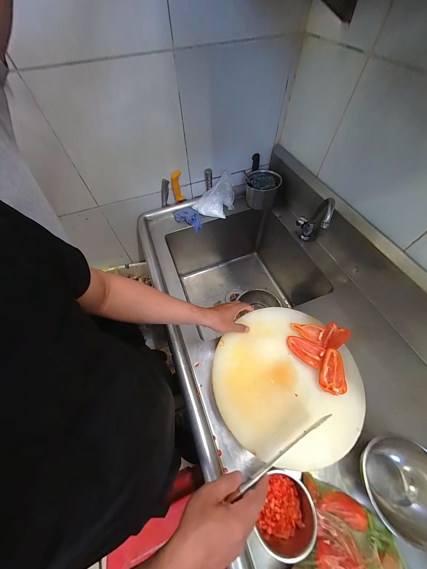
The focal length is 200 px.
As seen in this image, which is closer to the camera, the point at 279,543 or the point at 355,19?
the point at 279,543

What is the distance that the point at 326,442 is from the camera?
431mm

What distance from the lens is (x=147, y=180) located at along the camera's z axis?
2.532 feet

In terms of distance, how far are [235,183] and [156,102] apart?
423mm

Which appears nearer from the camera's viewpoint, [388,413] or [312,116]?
[388,413]

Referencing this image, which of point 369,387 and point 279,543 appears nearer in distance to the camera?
point 279,543

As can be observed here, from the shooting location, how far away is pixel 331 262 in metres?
0.81

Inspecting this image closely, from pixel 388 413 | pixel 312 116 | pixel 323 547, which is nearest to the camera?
pixel 323 547

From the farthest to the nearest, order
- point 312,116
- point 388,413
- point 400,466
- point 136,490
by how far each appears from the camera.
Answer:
point 312,116
point 388,413
point 400,466
point 136,490

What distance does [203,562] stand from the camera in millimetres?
256

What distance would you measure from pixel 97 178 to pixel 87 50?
0.35 meters

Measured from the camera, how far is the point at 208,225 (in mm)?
912

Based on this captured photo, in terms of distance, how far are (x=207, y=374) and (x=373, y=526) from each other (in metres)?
0.43

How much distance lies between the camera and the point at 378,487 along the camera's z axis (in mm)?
453

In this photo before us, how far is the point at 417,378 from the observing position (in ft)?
1.94

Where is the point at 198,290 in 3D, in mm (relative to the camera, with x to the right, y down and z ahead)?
(-82, 32, 1114)

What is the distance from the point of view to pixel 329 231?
818 millimetres

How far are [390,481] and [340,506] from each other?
0.16 m

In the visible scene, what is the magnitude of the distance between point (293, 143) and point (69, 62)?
0.96 meters

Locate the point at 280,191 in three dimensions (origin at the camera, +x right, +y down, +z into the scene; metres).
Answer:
(0.271, -0.372, 0.819)

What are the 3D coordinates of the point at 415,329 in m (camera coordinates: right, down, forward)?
(0.603, 0.136, 0.609)

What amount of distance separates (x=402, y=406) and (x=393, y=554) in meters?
0.34

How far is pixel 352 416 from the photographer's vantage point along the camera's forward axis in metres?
0.45
